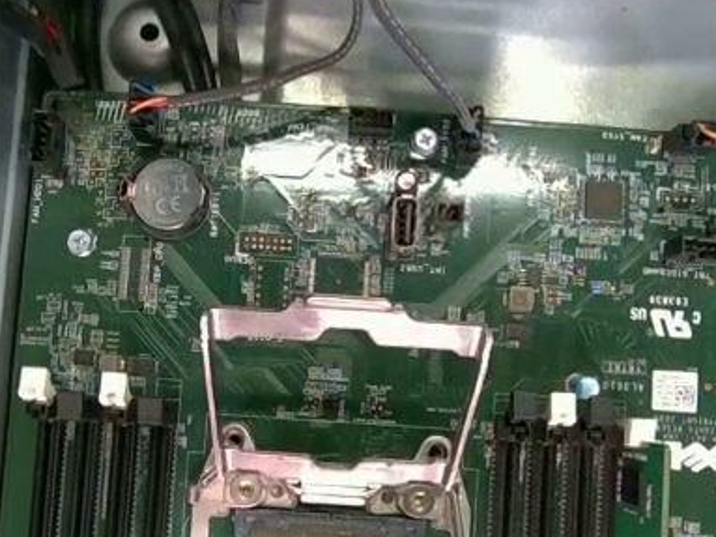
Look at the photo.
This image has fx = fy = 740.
<question>I need to know if the point at (455, 165) is closer than 9.8cm to the camera. Reply YES or NO.</question>
<answer>NO.</answer>
<question>Tell me the distance from the viewpoint to the point at (255, 283).</question>
<answer>~20.8cm.</answer>
<question>What is the distance between the camera and the point at (711, 388)?</question>
<answer>~20.8cm.</answer>
<question>does the camera sit more than 39cm from the point at (602, 72)
Reply YES or NO.</question>
<answer>NO.</answer>
<question>How much distance separates the camera from the point at (645, 427)?</question>
<answer>~18.5cm.</answer>
<question>Distance from camera to the point at (341, 85): does it exceed 50cm? Reply YES or NO.</question>
<answer>NO.</answer>
<question>Depth estimate for the point at (129, 167), please.</question>
<answer>~21.2cm.</answer>
<question>Distance from the point at (455, 165) to the point at (602, 72)?</question>
<answer>~6.1cm.</answer>
